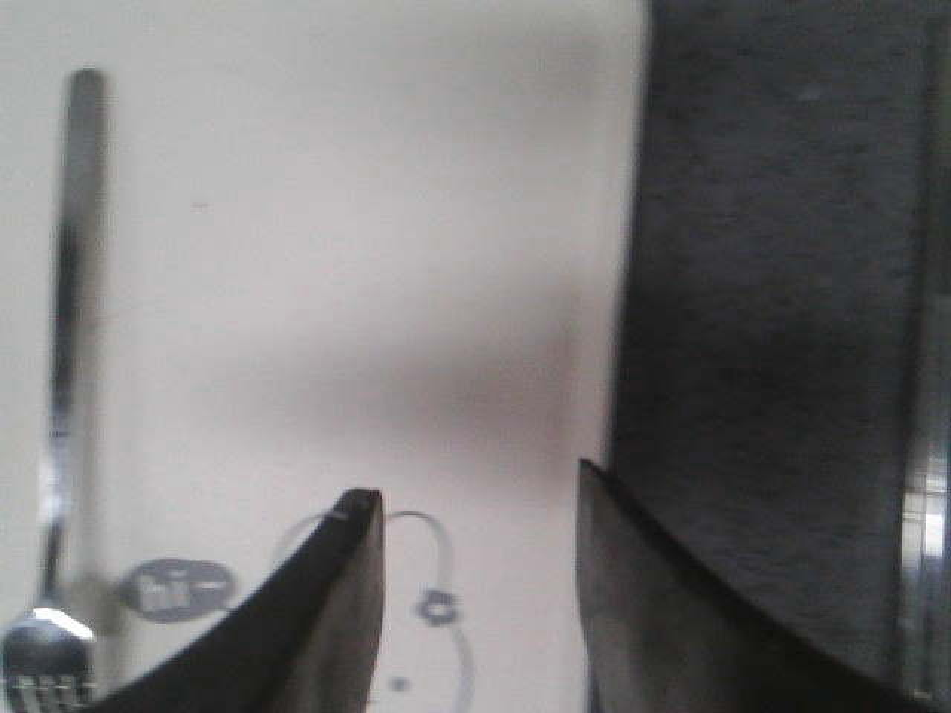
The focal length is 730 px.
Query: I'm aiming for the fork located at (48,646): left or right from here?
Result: Left!
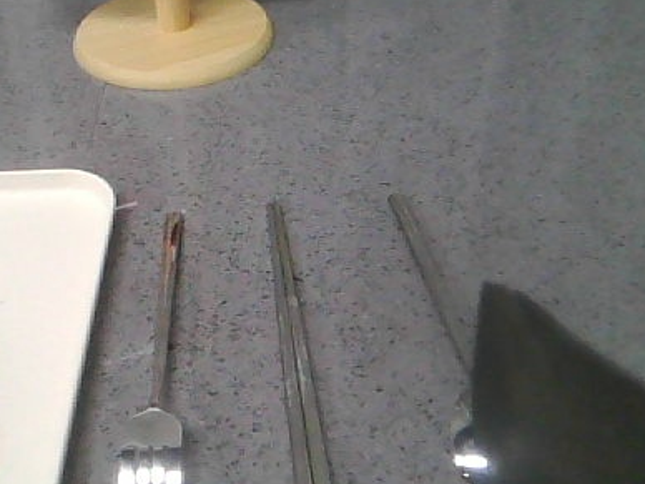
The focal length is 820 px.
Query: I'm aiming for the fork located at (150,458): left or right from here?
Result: Left!
